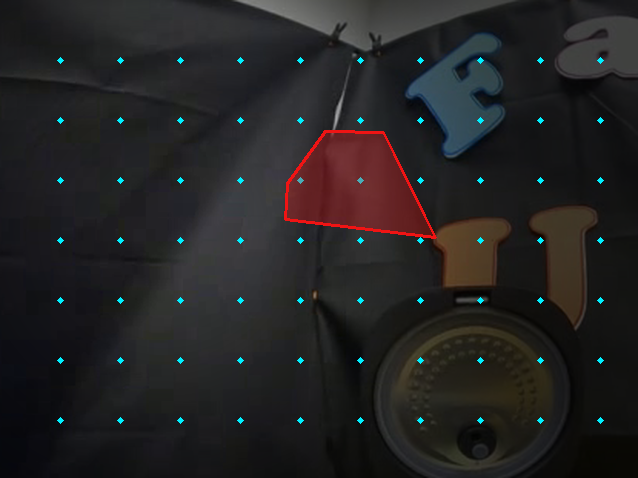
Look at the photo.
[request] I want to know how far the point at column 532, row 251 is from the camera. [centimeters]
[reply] From the lens, the point at column 532, row 251 is about 77.6 centimeters away.
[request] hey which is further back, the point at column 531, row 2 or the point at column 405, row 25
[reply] For the point at column 531, row 2 versus the point at column 405, row 25, the deeper object is the point at column 405, row 25.
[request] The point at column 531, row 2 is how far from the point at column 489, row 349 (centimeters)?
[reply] Measured in 3D, the distance from the point at column 489, row 349 to the point at column 531, row 2 is 100.8 centimeters.
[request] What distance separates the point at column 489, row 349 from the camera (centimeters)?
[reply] The distance between the camera and the point at column 489, row 349 comes out to 41.6 centimeters.
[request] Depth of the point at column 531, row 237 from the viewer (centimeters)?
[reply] The distance from the camera to the point at column 531, row 237 is 78.8 centimeters.
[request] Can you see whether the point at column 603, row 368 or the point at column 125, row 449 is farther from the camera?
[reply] Of the pair the point at column 603, row 368 and the point at column 125, row 449, the one farther out is the point at column 125, row 449.
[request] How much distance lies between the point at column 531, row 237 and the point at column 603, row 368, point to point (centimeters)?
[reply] The point at column 603, row 368 lies at a distance from the point at column 531, row 237 of about 29.1 centimeters.
